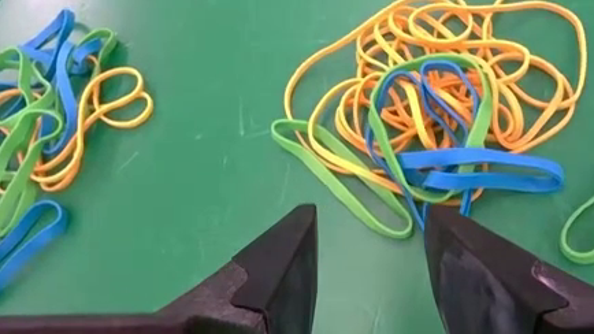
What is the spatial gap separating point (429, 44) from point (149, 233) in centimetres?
15.9

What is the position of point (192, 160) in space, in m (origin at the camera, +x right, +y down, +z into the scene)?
(-0.052, -0.003, 0.228)

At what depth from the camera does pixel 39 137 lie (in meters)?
0.25

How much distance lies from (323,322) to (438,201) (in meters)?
0.07

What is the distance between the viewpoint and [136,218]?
0.22m

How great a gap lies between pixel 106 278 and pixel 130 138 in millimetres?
74

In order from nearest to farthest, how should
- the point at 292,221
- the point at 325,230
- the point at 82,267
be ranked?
the point at 292,221
the point at 325,230
the point at 82,267

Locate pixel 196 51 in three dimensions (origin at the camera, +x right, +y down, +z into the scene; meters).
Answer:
(-0.058, -0.068, 0.261)

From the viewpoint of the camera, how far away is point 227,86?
0.24 m

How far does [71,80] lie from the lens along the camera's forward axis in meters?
0.27

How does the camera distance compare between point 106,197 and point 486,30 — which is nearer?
point 486,30

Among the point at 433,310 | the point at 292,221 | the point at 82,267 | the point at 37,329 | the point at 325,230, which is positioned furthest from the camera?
the point at 82,267

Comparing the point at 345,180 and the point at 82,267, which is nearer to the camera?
the point at 345,180

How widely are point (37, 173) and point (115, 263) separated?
7.4cm

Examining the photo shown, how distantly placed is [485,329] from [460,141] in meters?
0.12

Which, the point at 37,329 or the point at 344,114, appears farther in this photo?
the point at 344,114

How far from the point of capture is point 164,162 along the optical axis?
9.15 inches

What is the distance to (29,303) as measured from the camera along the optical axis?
0.22 metres

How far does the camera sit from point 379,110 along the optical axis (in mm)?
188

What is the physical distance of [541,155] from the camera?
17.6cm

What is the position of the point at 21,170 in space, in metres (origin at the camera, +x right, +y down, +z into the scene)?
(-0.140, 0.001, 0.236)

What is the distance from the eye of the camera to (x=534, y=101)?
183 mm

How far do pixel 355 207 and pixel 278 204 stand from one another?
3.7cm
